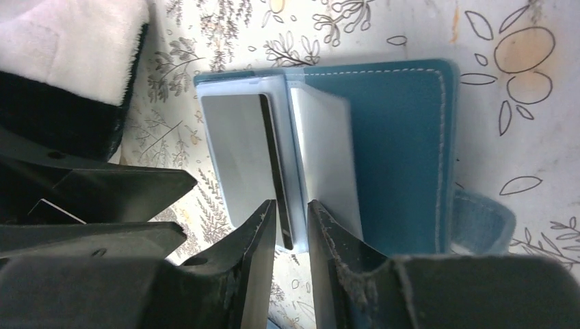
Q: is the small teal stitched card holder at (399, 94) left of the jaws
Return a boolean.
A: False
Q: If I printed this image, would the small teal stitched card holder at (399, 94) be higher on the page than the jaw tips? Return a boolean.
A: True
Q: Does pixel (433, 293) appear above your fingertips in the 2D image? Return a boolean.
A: False
